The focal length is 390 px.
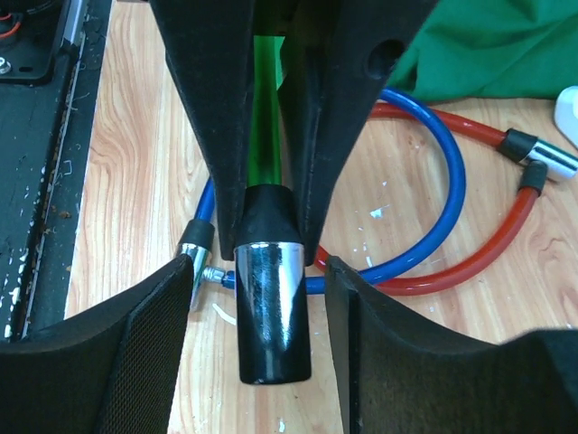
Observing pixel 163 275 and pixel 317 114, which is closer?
pixel 317 114

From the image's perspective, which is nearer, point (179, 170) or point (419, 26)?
point (419, 26)

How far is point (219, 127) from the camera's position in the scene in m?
0.092

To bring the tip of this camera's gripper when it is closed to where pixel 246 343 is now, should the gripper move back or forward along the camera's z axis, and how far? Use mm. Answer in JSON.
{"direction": "back", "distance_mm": 42}

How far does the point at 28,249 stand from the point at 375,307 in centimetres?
26.6

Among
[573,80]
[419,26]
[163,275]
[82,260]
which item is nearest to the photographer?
[419,26]

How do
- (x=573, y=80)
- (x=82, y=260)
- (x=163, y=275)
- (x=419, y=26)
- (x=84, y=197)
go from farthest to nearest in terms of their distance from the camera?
(x=573, y=80), (x=84, y=197), (x=82, y=260), (x=163, y=275), (x=419, y=26)

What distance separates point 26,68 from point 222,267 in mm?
246

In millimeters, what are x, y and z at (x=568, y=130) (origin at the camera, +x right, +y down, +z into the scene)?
(253, -78, 358)

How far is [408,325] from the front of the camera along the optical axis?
8.3 centimetres

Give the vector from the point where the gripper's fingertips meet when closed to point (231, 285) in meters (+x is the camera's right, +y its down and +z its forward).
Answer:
(-0.027, 0.026, 0.106)

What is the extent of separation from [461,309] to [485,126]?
165mm

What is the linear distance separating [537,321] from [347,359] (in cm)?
25.5

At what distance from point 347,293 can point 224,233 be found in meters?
0.044

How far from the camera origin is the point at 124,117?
0.320 meters

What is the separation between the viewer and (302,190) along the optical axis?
0.110 metres

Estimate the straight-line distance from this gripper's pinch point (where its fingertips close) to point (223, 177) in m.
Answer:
0.053

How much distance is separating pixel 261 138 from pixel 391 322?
7.0 cm

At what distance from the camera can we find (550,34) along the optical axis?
0.332 m

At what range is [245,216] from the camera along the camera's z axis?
11.8cm

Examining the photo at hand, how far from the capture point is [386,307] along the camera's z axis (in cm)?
9.4

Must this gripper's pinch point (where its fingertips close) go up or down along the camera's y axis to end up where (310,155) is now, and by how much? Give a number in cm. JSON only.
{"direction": "up", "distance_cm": 3.4}

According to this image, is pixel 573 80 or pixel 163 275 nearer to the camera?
pixel 163 275

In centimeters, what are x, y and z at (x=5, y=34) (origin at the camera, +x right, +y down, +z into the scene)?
(-25.2, -16.2, 33.1)

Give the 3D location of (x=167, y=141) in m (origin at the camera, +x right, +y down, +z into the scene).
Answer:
(-0.100, -0.062, 0.314)

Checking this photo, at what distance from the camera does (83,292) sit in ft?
0.835

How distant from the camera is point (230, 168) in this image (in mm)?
103
